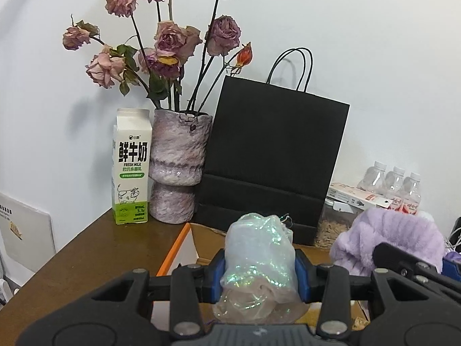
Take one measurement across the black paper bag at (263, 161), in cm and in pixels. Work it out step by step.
True size: about 25.5 cm
Opposite edges: (207, 147), (330, 178)
Apparent size = sqrt((330 - 207)^2 + (178 - 147)^2) = 127 px
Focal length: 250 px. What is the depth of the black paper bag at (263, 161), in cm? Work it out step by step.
Depth = focal length * true size / apparent size = 250 * 25.5 / 127 = 50.2 cm
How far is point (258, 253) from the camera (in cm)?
12.0
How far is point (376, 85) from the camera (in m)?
0.546
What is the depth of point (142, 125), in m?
0.442
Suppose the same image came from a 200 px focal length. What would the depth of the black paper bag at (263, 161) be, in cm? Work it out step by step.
Depth = focal length * true size / apparent size = 200 * 25.5 / 127 = 40.2 cm
